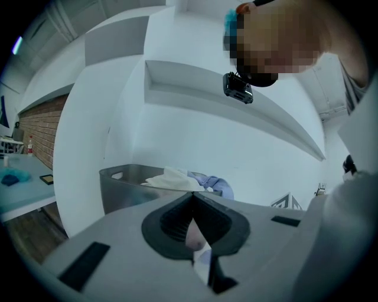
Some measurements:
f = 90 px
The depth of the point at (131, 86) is 26.6 centimetres.
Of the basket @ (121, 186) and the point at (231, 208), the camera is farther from the basket @ (121, 186).
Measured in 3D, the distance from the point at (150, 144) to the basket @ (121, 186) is 28.0 centimetres.
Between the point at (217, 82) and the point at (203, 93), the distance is 11.4 centimetres.
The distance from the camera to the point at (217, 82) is 39.2 centimetres.
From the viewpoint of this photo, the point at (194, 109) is 47.0 centimetres away.
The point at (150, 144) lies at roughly 41.8 centimetres from the camera.
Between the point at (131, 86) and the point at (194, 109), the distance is 32.9 centimetres.
